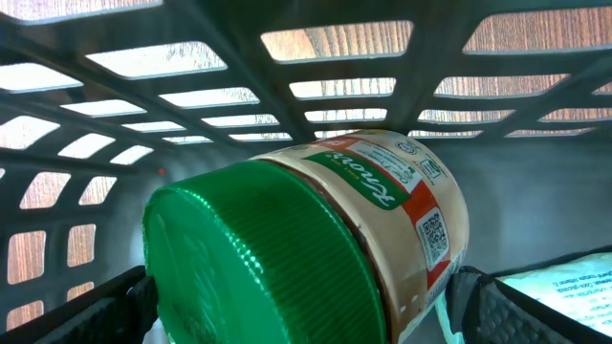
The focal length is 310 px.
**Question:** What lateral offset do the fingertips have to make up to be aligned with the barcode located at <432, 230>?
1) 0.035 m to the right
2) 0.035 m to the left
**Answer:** 1

